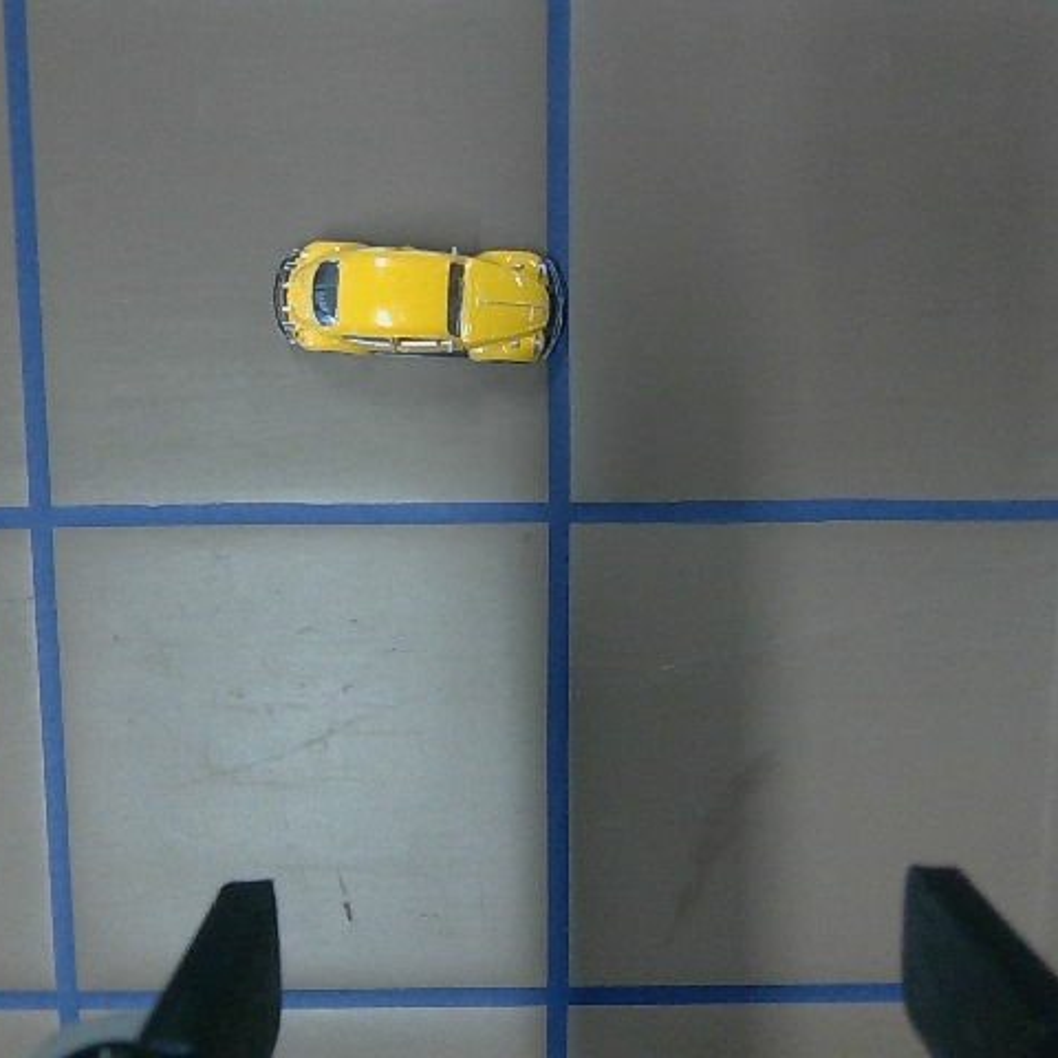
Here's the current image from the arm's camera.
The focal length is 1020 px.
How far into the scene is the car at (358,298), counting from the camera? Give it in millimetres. 432 millimetres or so.
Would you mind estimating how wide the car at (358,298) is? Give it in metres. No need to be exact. Roughly 0.04 metres.
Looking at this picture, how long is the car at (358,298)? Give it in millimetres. About 130 millimetres.
